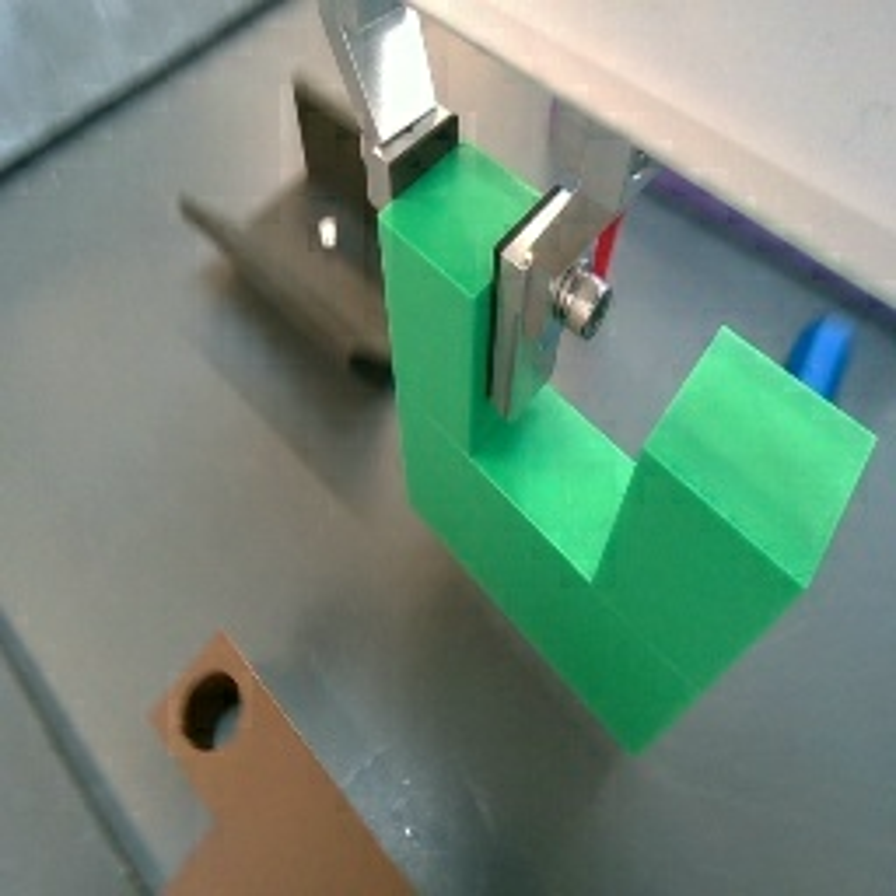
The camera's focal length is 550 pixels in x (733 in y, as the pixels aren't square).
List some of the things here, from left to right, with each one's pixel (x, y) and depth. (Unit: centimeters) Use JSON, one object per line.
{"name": "brown part with hole", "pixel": [281, 824], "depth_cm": 9.7}
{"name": "blue plastic object", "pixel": [820, 355], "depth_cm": 24.6}

